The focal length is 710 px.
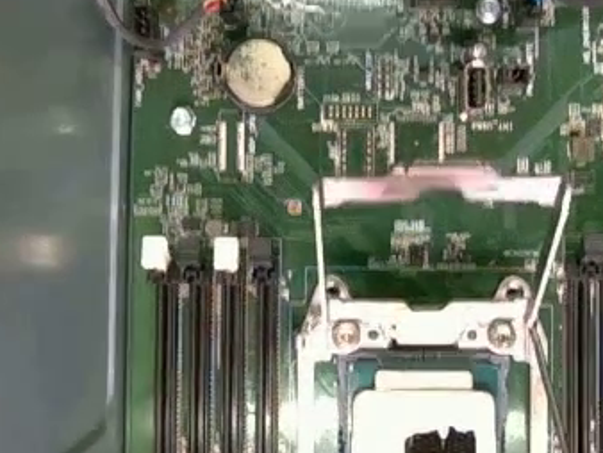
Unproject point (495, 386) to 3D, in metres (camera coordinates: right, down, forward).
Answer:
(0.058, 0.047, 0.209)

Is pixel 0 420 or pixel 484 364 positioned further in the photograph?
pixel 484 364

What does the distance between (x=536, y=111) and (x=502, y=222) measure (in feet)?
0.12

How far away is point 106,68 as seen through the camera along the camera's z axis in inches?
8.12

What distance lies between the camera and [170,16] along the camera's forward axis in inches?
8.69

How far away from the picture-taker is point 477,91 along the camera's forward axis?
0.657 ft

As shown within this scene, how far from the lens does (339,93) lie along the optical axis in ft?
0.71

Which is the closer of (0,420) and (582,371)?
(0,420)

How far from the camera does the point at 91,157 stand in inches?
7.78

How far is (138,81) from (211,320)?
7.7 centimetres

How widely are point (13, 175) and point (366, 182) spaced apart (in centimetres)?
9.8

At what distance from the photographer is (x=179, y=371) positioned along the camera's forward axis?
21.9cm

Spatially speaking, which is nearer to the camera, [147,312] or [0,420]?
[0,420]

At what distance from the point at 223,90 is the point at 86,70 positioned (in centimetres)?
4.2

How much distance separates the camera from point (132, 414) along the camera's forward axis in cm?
22.2

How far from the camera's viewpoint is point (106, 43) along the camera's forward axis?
206 millimetres

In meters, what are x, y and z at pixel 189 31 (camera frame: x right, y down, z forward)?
(-0.035, -0.061, 0.220)

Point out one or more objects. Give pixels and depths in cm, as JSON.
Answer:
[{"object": "cpu cover", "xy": [443, 182], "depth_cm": 21.3}]
